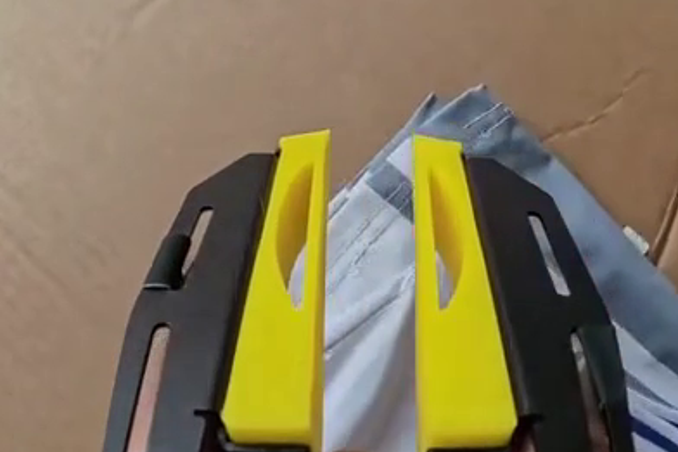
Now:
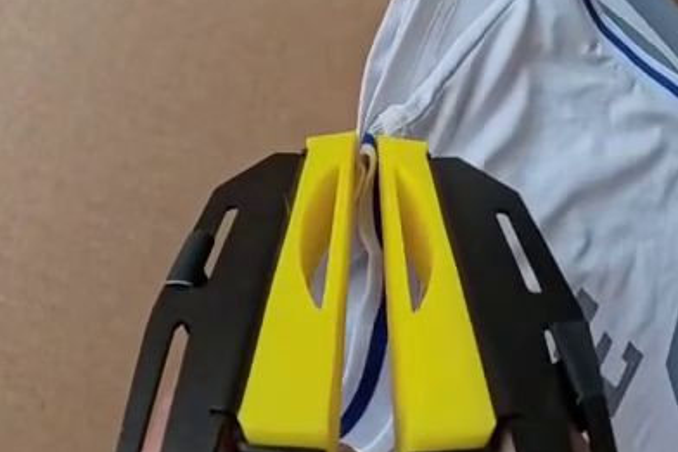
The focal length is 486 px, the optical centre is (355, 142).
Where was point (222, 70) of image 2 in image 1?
[78, 332]
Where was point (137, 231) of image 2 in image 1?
[6, 439]
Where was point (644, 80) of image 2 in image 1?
hidden
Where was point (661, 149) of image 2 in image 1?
out of view
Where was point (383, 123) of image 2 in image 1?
hidden
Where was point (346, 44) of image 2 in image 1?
hidden
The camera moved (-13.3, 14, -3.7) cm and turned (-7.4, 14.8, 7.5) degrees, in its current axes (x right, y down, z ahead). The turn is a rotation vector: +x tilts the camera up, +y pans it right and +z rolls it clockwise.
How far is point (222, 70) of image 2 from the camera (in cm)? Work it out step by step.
In image 1: (78, 332)
Lens distortion: too large to triangulate
Depth ≈ 24.3 cm
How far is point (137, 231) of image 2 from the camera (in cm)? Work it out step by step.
In image 1: (6, 439)
Lens distortion: too large to triangulate
Depth ≈ 21.7 cm
